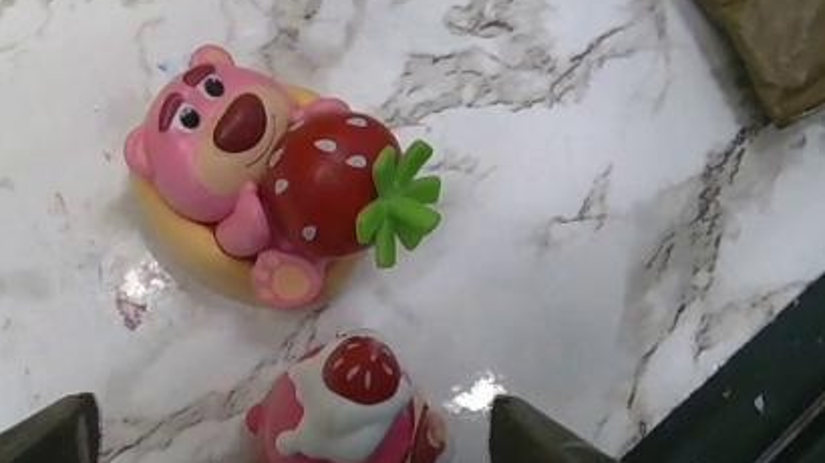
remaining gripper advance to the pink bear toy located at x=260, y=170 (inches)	2
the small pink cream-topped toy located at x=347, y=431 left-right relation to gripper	right
